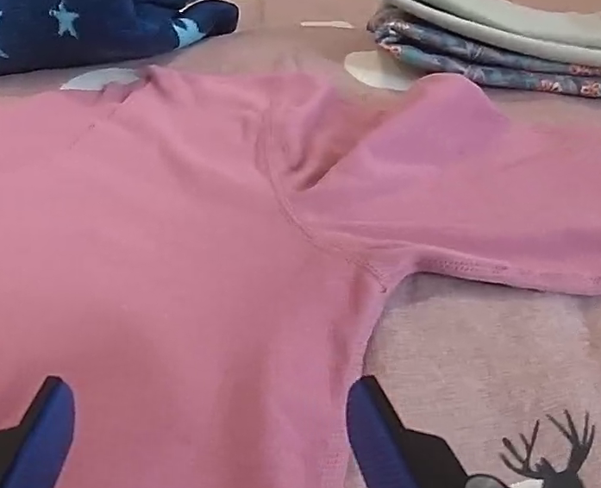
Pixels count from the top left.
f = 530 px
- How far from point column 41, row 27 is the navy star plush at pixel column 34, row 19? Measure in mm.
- About 9 mm.
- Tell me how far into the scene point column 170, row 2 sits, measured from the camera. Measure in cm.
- About 39 cm.
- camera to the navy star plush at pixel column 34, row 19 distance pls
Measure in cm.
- About 33 cm.
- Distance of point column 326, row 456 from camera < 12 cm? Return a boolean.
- False
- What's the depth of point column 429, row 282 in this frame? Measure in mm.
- About 222 mm.
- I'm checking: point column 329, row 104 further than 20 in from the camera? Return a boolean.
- False
